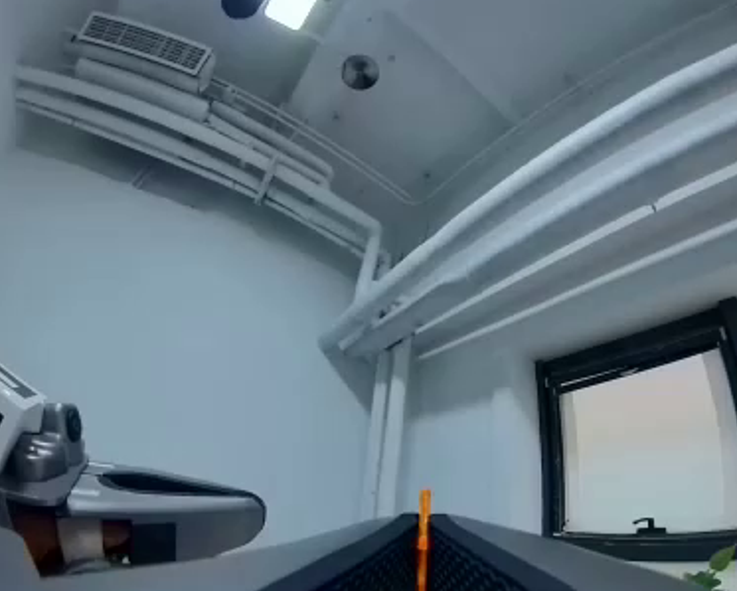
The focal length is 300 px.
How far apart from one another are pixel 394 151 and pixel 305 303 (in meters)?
1.20

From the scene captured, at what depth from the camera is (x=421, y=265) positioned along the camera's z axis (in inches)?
46.44

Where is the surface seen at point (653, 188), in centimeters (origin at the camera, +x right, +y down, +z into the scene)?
(80.1, -38.0, 65.4)

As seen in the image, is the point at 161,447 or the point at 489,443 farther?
the point at 161,447

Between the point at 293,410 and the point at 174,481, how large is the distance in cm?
169.1

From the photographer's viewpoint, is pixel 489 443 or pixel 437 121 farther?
pixel 437 121

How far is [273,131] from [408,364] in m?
1.65

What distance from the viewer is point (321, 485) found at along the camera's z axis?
150.7 centimetres

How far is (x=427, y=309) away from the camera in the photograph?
1395 mm

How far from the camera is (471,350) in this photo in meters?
1.44

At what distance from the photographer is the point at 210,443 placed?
1373mm

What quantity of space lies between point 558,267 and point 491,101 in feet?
3.75

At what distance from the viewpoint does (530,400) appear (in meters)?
1.16

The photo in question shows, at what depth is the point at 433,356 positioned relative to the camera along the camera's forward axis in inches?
66.97

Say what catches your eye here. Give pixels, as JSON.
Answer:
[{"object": "plant", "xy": [714, 570]}]

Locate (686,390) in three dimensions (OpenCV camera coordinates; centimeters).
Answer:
(117.4, 28.0, 68.4)

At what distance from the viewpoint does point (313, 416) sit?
1.70 meters
